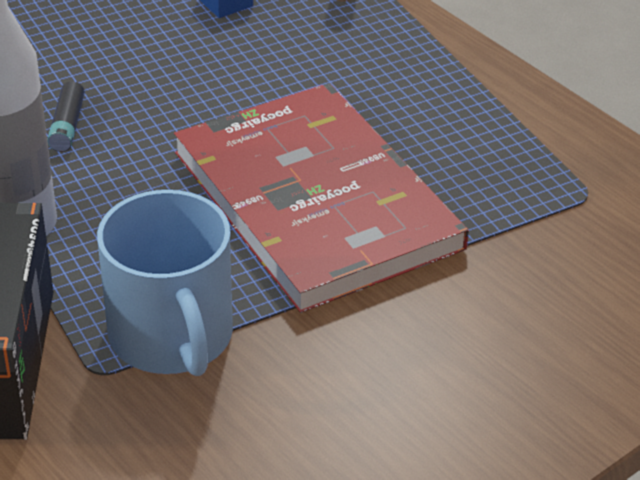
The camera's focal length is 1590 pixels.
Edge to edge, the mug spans 80 millimetres.
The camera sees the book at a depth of 1130 millimetres.
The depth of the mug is 985 millimetres.
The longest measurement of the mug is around 118 millimetres.
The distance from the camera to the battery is 1197 millimetres.
